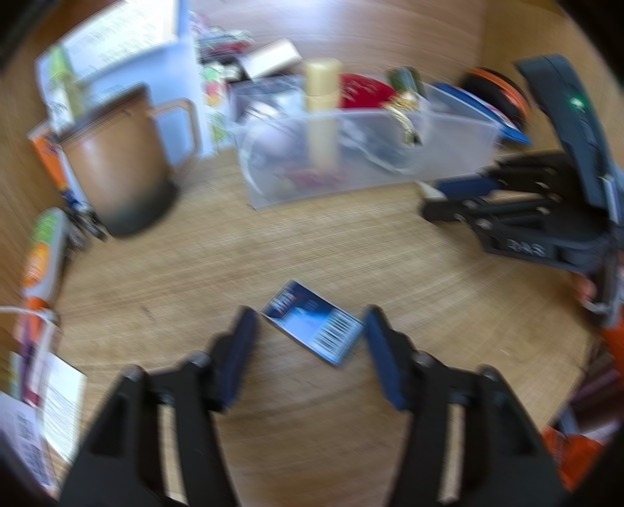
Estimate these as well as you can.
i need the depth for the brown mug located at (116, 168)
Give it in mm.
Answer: 120mm
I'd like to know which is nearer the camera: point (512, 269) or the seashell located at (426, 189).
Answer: point (512, 269)
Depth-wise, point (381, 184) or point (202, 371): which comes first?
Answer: point (202, 371)
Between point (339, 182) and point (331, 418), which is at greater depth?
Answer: point (339, 182)
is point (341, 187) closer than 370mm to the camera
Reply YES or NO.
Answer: YES
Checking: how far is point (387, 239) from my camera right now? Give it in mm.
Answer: 164mm
